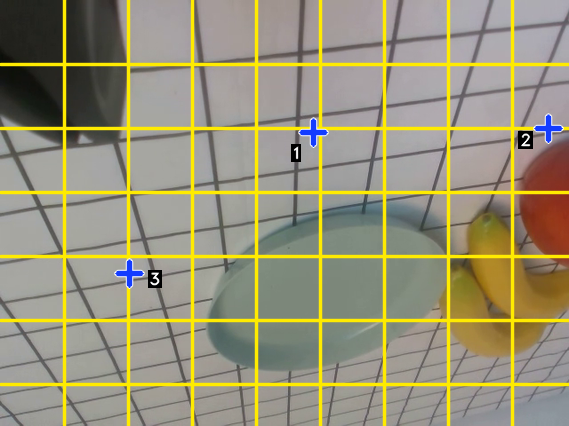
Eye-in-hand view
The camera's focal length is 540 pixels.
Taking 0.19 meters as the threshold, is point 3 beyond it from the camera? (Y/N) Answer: Y
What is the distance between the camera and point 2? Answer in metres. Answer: 0.358
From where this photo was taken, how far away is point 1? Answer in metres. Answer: 0.314
